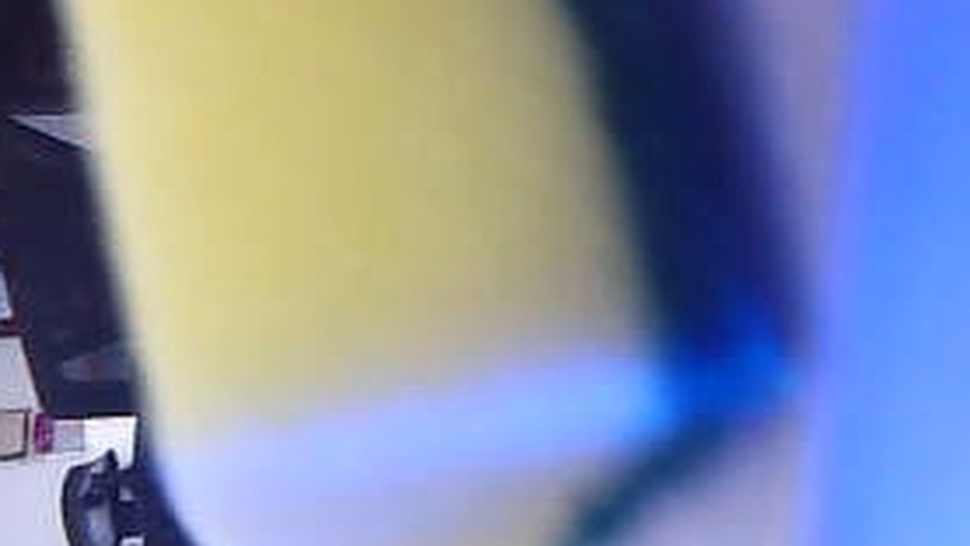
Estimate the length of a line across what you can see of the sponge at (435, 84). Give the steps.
True span ~ 3.4 cm
Edge pixels: (91, 156), (718, 25)
Span in the image = sqrt((718 - 91)**2 + (156 - 25)**2) = 641 px
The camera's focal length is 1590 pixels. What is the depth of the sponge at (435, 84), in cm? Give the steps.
Depth = focal length * true span / span in the image = 1590 * 3.4 / 641 = 8.4 cm
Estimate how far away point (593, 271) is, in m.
0.081
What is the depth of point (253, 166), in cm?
7.9
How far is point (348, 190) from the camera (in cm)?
8.0
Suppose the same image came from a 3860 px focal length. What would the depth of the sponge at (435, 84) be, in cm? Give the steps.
Depth = focal length * true span / span in the image = 3860 * 3.4 / 641 = 20.5 cm
